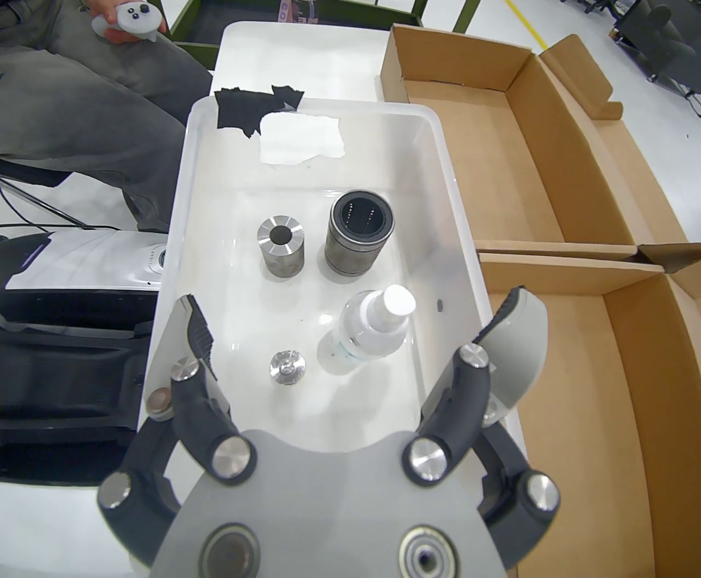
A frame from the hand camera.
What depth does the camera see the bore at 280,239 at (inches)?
8.8 in

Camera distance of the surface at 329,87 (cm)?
36.0 cm

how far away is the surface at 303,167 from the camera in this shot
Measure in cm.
26.3 cm

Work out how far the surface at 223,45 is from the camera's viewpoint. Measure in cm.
37.2 cm

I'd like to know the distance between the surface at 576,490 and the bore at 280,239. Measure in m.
0.347 m

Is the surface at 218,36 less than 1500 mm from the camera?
yes

